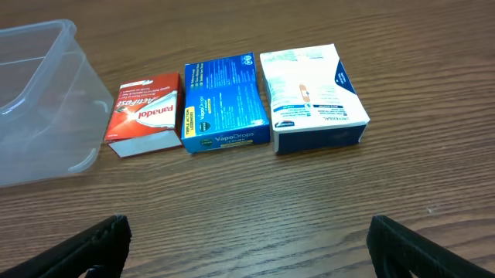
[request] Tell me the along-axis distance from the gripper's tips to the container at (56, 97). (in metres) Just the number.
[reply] 0.139
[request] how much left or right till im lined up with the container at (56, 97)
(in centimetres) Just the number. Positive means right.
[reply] -16.6
